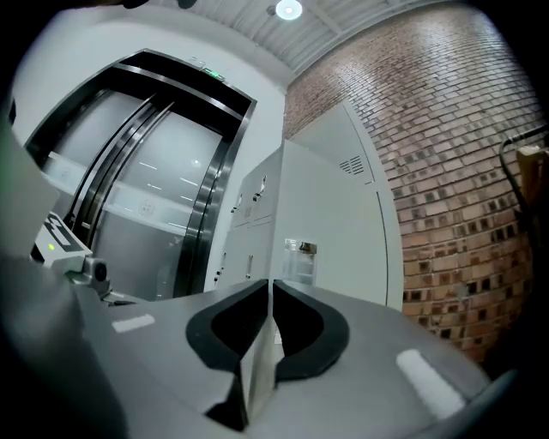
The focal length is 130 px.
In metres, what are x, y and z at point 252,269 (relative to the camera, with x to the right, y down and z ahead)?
(-0.093, 0.228, 0.541)

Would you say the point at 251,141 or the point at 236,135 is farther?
the point at 251,141

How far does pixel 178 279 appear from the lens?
76.7 cm

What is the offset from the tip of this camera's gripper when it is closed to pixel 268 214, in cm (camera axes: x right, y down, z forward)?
(-1.9, -6.6, 47.9)

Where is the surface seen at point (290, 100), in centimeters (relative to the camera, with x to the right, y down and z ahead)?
(31.2, -220.7, 194.6)

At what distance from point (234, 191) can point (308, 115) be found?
53.23 inches

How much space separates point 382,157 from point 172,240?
1.52 metres

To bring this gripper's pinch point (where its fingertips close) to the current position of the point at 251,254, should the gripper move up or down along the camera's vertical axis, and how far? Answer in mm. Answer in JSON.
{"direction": "down", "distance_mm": 117}

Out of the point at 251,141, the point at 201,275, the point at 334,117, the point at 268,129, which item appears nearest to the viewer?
the point at 334,117

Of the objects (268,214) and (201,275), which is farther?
(201,275)

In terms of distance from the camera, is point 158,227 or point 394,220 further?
point 158,227

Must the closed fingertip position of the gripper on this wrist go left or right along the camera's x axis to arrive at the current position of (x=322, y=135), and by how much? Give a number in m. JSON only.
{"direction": "right", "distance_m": 0.208}

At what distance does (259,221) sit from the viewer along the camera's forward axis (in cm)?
62.4

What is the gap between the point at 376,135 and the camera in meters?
0.65

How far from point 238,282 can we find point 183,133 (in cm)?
141.8

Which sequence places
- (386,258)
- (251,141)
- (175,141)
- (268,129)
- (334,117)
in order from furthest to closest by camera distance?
(268,129), (251,141), (175,141), (334,117), (386,258)

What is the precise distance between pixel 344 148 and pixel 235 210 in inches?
29.28

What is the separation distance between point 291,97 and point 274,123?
3.440 ft

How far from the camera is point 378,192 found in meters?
0.25

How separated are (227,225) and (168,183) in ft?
2.04

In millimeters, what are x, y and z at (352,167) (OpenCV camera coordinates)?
(225, -144, 327)

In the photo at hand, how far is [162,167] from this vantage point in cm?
84.3

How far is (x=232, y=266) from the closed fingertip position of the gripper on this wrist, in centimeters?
64.4

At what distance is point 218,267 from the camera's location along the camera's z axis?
0.80m

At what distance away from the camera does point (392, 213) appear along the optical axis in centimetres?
21.9

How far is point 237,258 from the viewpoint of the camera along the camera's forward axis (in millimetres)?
668

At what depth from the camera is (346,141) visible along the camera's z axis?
362 mm
